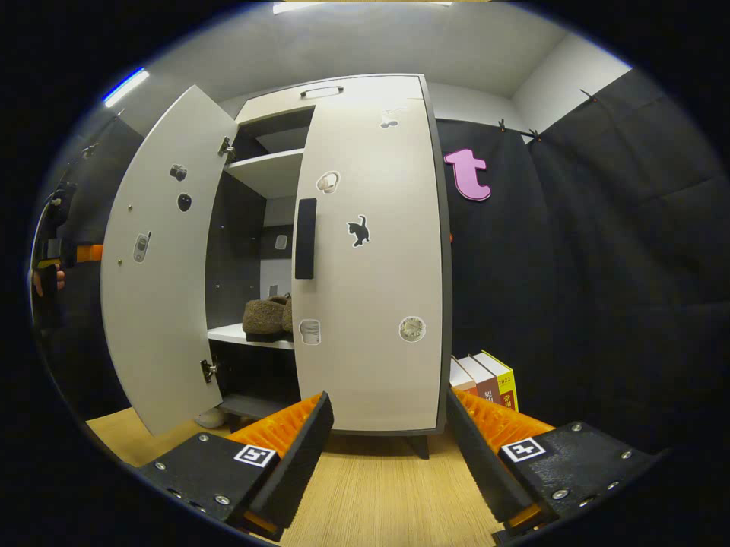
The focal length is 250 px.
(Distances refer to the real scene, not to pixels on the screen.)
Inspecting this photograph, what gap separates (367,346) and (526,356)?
775 millimetres

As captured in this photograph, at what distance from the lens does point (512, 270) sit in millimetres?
795

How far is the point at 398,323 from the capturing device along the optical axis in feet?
1.261

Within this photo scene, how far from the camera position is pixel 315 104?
0.467 metres

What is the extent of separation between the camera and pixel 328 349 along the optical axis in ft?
1.294

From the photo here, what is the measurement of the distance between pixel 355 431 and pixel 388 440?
0.592 feet

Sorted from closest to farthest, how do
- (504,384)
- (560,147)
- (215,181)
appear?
(504,384) → (215,181) → (560,147)

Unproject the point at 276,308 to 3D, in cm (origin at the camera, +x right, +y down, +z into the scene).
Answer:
(-18.1, 7.9, 46.7)

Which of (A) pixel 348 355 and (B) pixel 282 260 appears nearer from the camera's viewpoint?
(A) pixel 348 355

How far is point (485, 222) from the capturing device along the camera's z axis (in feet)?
2.695

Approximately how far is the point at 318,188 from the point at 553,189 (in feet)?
3.188

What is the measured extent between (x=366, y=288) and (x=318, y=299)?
0.084 meters

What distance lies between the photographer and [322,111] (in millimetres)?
438

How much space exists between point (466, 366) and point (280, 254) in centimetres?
66.3

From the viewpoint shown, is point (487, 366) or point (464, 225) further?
point (464, 225)

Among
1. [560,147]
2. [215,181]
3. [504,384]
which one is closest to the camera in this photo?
[504,384]

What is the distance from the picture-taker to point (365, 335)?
0.389 m

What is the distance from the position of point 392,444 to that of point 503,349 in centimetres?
58.5

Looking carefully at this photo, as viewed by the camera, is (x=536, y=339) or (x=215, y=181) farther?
(x=536, y=339)

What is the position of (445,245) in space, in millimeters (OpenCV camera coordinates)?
(133, -53, 384)

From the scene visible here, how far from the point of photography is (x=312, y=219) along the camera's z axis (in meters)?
0.378

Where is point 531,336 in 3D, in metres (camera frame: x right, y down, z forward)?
(0.651, 0.280, 0.762)

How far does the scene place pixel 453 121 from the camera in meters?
0.883
